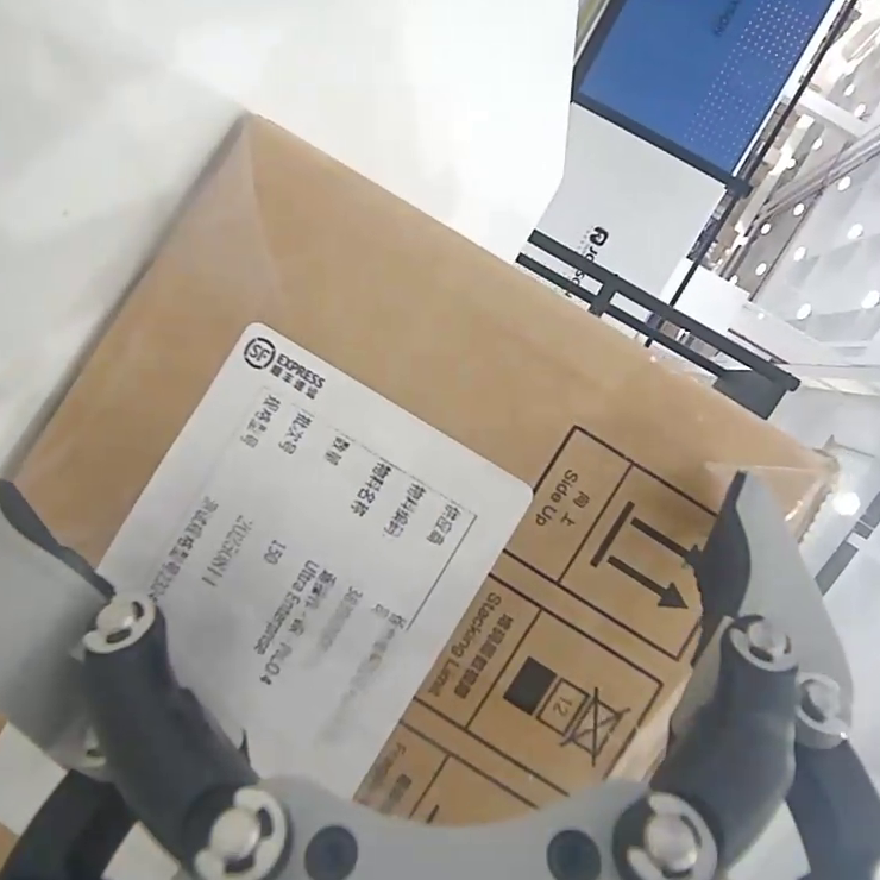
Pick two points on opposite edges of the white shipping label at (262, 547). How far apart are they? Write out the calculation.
Real size ≈ 7.5 cm
Endpoints: (150, 479), (436, 654)
Apparent size = sqrt((436 - 150)^2 + (654 - 479)^2) = 335 px
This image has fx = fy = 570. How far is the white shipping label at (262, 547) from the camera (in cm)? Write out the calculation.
Distance from the camera = focal length * real size / apparent size = 570 * 7.5 / 335 = 12.8 cm
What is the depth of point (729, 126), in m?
2.76
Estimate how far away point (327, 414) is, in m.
0.13
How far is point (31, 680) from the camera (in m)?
0.07
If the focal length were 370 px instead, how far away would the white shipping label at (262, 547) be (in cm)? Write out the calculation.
Distance from the camera = focal length * real size / apparent size = 370 * 7.5 / 335 = 8.3 cm
